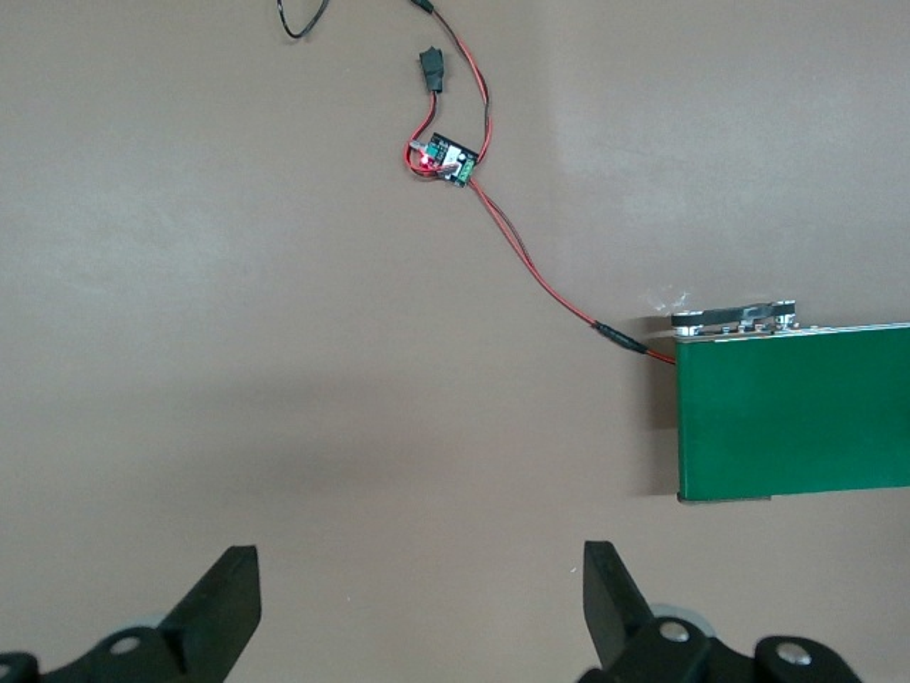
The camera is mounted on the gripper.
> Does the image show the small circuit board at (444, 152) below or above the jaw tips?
above
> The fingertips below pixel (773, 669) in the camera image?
no
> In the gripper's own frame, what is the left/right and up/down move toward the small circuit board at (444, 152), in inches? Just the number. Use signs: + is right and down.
[-0.2, -8.5]
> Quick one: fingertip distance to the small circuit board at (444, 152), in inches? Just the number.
17.5
